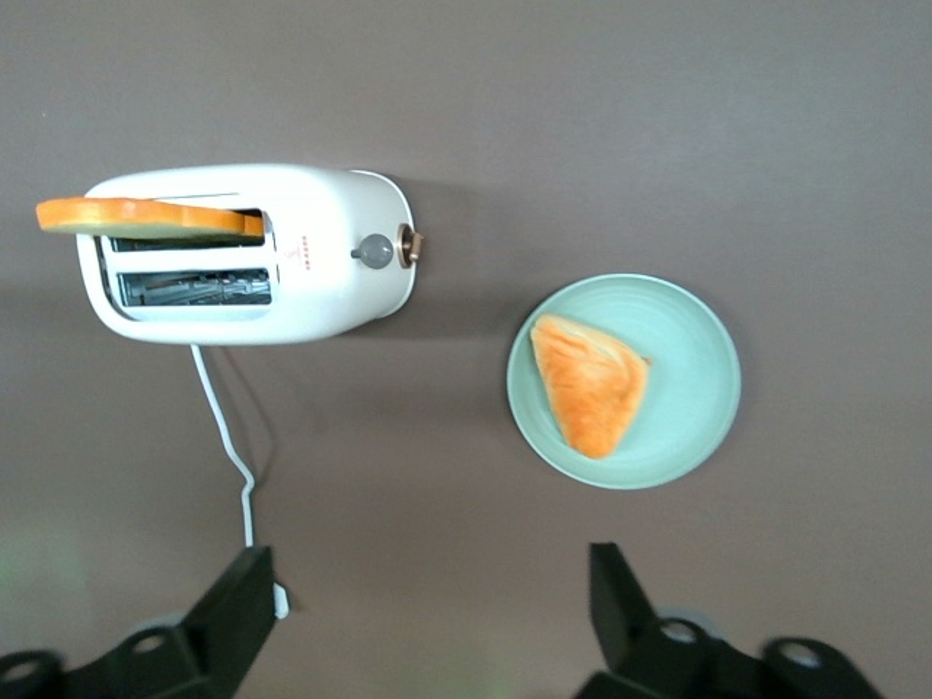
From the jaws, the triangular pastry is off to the right as seen in the photo.
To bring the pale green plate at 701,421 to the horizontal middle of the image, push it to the left.
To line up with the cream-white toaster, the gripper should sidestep left.
